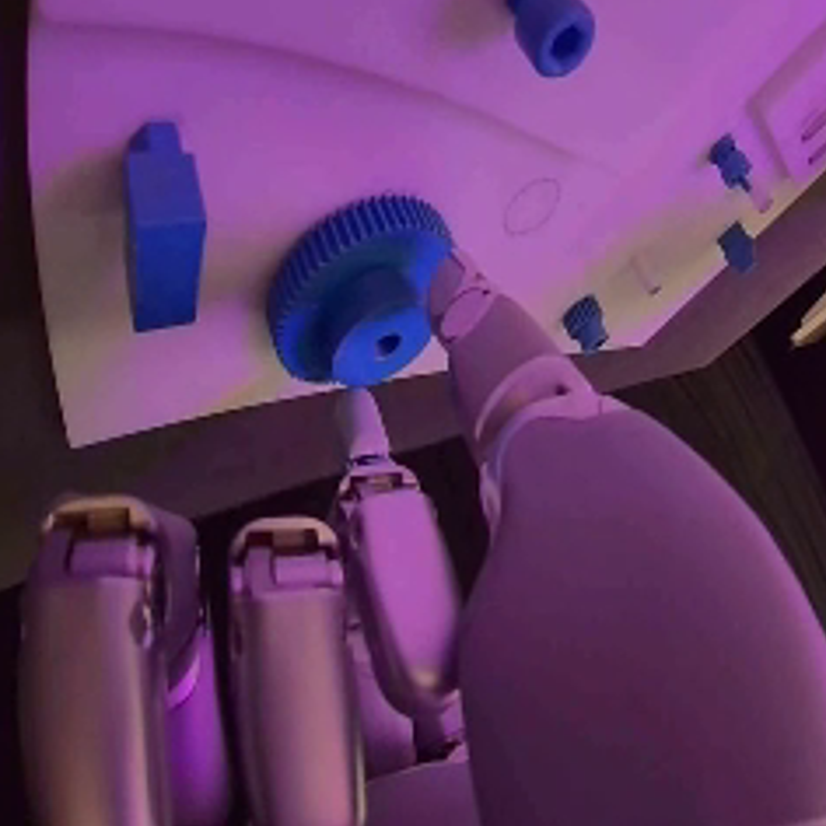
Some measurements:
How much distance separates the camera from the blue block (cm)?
Roughly 5.8 centimeters.

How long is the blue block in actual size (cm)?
Roughly 3.1 centimeters.

